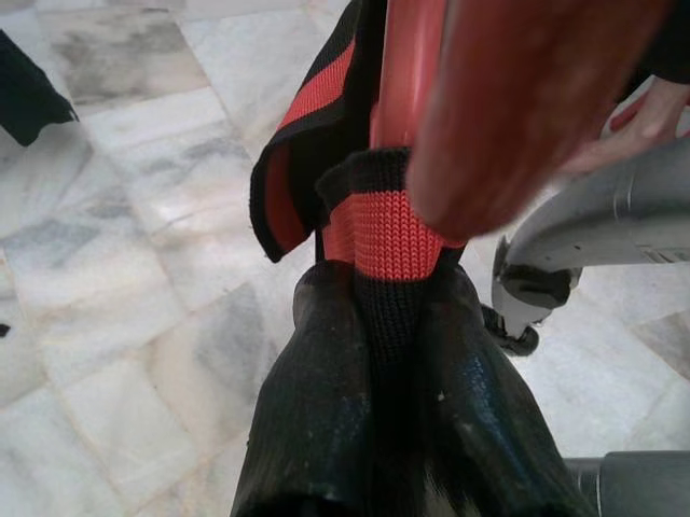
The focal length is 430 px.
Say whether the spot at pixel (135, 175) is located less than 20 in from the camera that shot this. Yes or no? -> no
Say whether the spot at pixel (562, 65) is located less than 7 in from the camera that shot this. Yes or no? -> yes
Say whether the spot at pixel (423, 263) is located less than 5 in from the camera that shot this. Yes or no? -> yes
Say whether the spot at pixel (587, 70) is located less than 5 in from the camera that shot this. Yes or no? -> yes
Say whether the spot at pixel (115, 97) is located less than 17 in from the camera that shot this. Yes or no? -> no
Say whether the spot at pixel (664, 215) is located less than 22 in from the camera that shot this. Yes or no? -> yes
